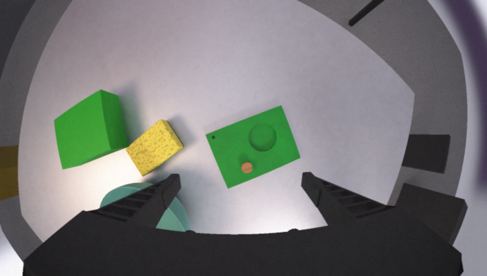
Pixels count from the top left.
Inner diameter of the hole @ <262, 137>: 5.1 centimetres
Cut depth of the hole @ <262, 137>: 0.7 centimetres
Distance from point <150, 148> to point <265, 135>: 20.3 centimetres
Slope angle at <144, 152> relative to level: 0°
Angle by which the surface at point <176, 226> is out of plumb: 90°
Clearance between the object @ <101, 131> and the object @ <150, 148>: 1.2 centimetres
